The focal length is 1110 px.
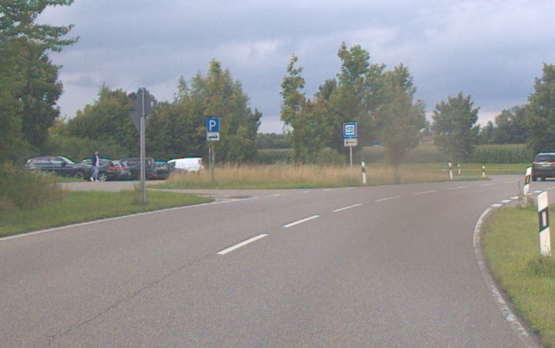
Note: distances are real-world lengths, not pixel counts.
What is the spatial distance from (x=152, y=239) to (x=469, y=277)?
20.9 feet

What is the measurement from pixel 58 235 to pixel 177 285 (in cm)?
687

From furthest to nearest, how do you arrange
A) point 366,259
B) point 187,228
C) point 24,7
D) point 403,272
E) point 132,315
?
point 24,7, point 187,228, point 366,259, point 403,272, point 132,315

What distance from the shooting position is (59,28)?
2565 centimetres

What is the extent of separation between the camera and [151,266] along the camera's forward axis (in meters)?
14.3

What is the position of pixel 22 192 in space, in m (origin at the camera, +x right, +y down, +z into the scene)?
(-6.91, 0.47, 30.12)

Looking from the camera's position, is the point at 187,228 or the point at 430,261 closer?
the point at 430,261

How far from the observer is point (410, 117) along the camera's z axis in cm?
7180

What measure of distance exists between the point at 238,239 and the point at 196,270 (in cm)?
469

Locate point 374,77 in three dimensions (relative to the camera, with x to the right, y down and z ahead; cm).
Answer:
(566, -535, 6448)

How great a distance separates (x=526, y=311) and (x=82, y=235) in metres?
10.1

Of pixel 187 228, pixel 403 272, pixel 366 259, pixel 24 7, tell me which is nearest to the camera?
pixel 403 272

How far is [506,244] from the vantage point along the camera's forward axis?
18.1 metres

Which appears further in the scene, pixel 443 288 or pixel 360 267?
pixel 360 267

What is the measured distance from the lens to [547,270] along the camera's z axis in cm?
1368

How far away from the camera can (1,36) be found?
23718 mm

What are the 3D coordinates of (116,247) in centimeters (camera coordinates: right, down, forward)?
(-246, 106, 1686)

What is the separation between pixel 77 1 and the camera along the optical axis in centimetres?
2620

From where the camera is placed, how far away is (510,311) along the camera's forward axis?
1100 cm

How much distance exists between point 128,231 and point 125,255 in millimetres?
4297

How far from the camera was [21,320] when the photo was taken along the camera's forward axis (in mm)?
9781

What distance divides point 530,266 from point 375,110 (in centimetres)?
5834

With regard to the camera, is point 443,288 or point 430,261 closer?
point 443,288
